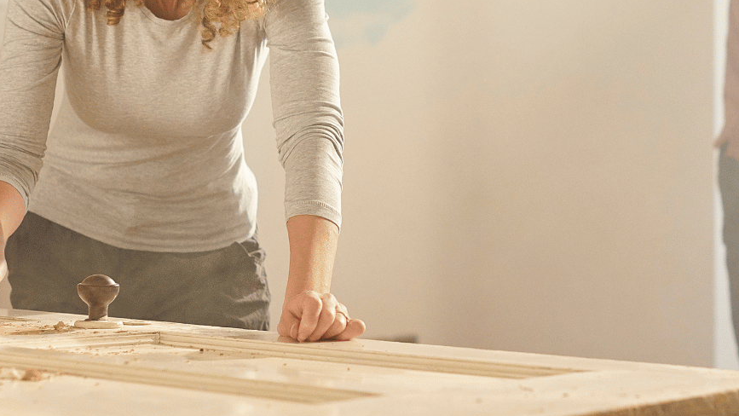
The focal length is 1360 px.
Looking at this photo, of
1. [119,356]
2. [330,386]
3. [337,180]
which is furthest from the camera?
[337,180]

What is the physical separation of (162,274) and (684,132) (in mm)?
1946

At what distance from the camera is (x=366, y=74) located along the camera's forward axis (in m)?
3.83

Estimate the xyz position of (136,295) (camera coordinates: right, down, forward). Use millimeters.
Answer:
(-300, 112, 1805)

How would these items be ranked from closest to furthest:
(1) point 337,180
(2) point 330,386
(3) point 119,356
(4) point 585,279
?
(2) point 330,386
(3) point 119,356
(1) point 337,180
(4) point 585,279

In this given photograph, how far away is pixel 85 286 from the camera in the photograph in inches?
57.1

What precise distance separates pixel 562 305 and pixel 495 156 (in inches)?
19.1

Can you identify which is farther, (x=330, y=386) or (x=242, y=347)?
(x=242, y=347)

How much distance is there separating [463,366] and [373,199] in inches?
108

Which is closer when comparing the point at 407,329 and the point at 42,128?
the point at 42,128

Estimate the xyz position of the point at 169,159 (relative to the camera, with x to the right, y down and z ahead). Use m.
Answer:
(-0.26, -0.06, 1.78)

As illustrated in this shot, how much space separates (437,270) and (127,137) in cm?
230

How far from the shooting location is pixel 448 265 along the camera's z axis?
401cm

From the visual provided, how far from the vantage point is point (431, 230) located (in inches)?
157

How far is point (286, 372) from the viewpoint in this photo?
3.55 ft

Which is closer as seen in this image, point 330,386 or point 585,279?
point 330,386

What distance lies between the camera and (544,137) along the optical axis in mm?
3785

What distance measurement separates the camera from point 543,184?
3.79 m

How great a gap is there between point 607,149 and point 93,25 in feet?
7.11

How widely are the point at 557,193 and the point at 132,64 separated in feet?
7.33

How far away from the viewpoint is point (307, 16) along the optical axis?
1.64 metres

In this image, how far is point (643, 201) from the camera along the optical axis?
3523 millimetres

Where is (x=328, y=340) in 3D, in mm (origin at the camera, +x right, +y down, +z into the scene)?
(-39, 128, 1338)
